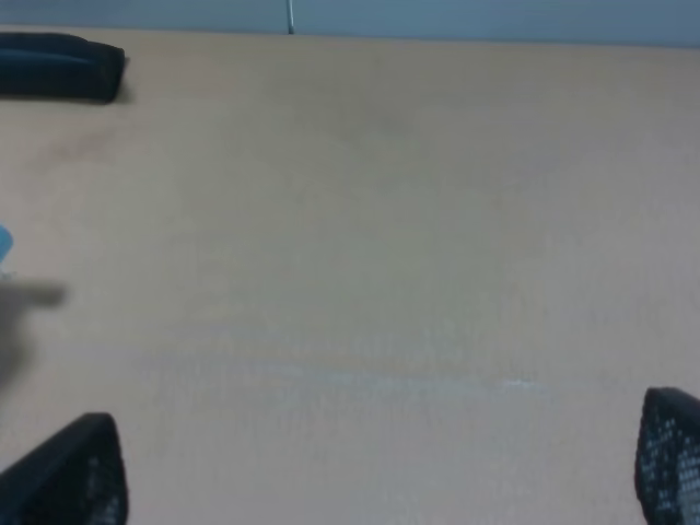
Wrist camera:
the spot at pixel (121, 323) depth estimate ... 17 inches
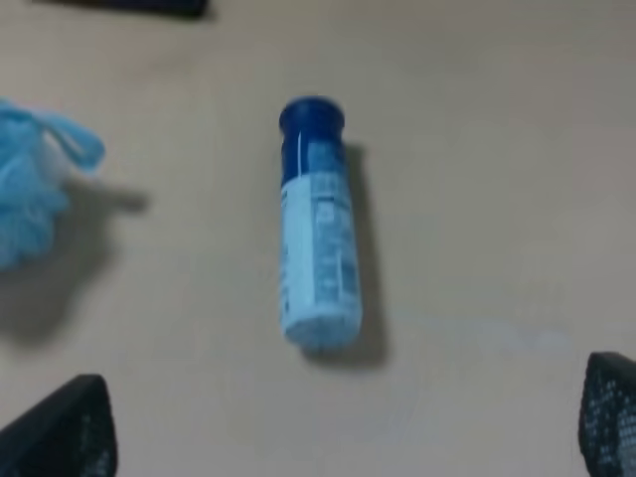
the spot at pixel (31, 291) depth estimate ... 16 inches
